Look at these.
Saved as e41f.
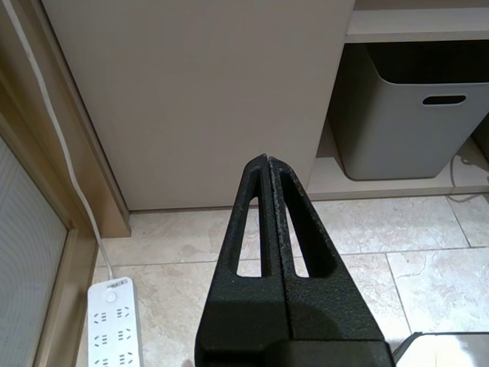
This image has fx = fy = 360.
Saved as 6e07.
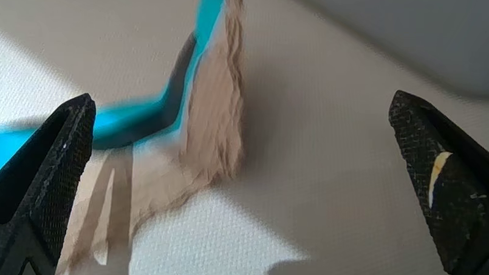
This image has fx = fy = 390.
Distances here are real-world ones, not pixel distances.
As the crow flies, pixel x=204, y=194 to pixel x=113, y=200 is 3.0 cm.
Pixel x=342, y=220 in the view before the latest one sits 85.4 cm from the camera.
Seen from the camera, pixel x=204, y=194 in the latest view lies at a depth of 13.2 cm.
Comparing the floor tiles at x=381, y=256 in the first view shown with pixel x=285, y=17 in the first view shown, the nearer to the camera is pixel x=285, y=17 in the first view shown.
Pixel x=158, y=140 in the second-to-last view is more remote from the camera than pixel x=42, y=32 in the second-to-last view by 20.9 cm.
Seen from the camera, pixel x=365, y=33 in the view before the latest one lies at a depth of 54.4 cm.
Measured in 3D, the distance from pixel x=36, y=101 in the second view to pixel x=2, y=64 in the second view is 2.8 cm.
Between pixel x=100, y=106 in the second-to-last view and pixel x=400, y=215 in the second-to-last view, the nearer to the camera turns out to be pixel x=100, y=106 in the second-to-last view.
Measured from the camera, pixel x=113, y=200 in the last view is 12.7 cm away.
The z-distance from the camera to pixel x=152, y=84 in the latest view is 15.6 cm.
